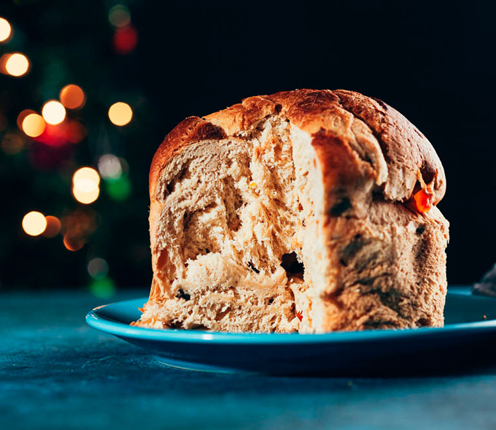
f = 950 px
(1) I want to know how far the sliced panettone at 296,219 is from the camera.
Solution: It's 56.0 cm away.
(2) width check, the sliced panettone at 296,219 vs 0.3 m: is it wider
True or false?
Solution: false
